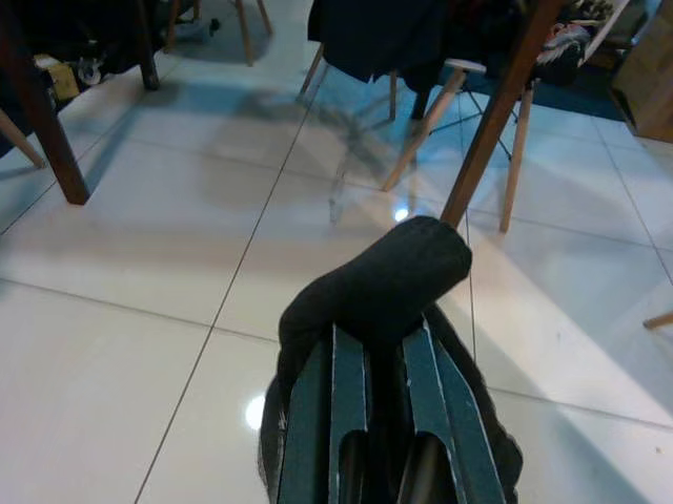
The black garment near (384, 275) sits 91 mm from the camera.
The spot at (324, 185) appears at a camera distance of 1270 mm.
From the viewpoint of this photo, the spot at (518, 397) is 898 mm away.
The z-distance from the camera to the spot at (472, 65) is 970 mm.
The depth of the spot at (7, 173) is 1127 mm.
Weighing the spot at (348, 392) against the spot at (63, 148) for camera distance, the nearer is the spot at (348, 392).
